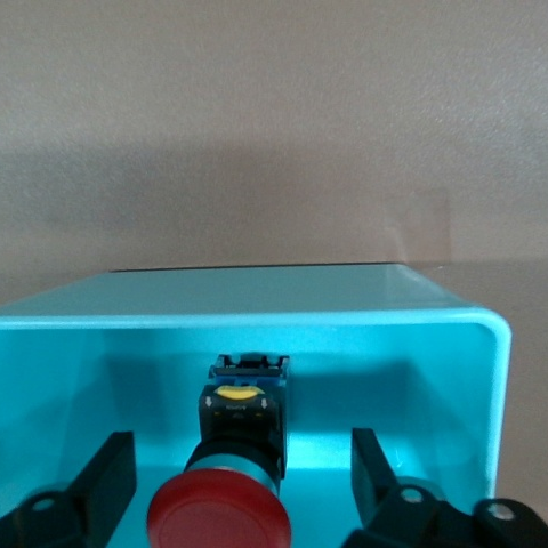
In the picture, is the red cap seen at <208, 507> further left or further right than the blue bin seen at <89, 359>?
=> right
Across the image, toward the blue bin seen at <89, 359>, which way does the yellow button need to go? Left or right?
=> left
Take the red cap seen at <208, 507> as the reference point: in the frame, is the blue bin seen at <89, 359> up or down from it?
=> up
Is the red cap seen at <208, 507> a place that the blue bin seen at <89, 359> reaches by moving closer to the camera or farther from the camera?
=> closer
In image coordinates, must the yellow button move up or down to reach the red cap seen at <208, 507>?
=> down
